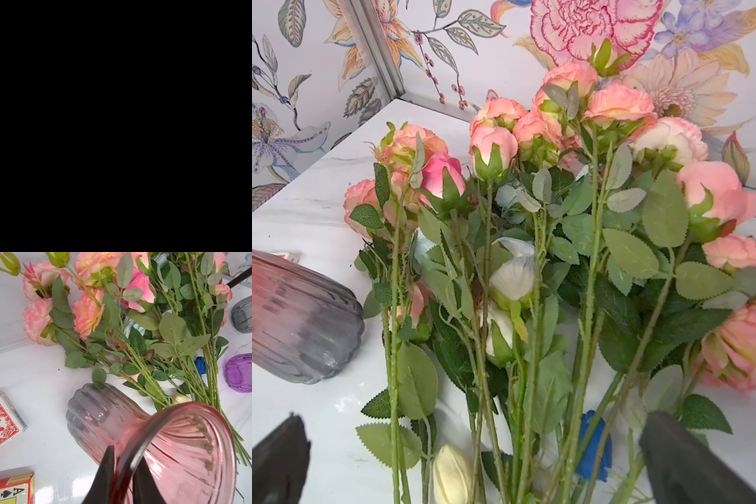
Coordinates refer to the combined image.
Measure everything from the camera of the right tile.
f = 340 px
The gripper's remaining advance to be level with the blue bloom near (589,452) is 9.6 centimeters.
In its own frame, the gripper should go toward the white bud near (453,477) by 1.6 centimeters left and 17.2 centimeters down.
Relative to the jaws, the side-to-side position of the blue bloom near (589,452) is 8.4 centimeters right.
